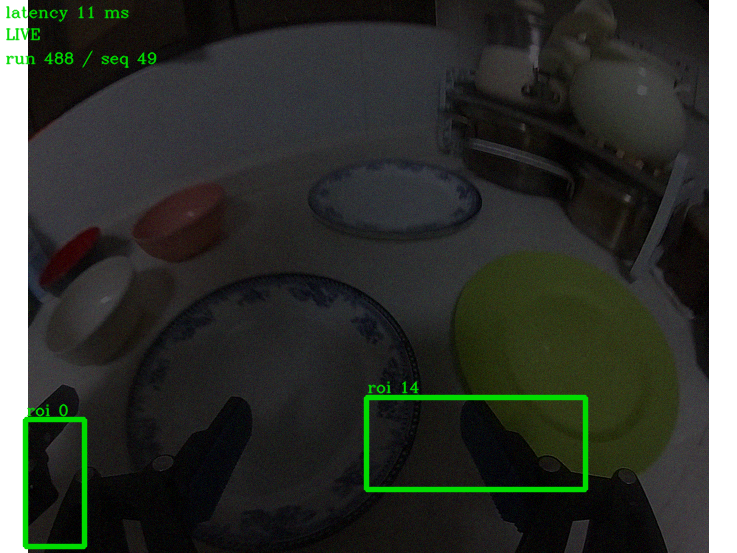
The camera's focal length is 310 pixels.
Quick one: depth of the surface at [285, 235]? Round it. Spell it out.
thirty-two centimetres
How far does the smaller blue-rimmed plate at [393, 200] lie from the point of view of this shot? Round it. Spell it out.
thirty-seven centimetres
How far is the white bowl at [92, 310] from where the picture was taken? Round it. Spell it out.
twenty-three centimetres
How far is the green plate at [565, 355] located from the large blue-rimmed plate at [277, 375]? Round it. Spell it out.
twenty-one centimetres
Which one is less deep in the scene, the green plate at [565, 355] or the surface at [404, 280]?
the green plate at [565, 355]
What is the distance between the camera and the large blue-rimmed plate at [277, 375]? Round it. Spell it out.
twenty centimetres
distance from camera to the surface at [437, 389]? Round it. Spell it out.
eighteen centimetres
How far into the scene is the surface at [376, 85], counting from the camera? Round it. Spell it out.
forty centimetres
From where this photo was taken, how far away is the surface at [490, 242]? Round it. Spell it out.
thirty centimetres
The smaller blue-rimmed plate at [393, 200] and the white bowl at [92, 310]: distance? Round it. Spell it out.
thirty-seven centimetres
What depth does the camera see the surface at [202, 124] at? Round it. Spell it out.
thirty-four centimetres
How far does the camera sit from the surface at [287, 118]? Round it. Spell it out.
thirty-nine centimetres
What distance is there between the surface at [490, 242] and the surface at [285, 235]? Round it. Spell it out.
twenty-two centimetres
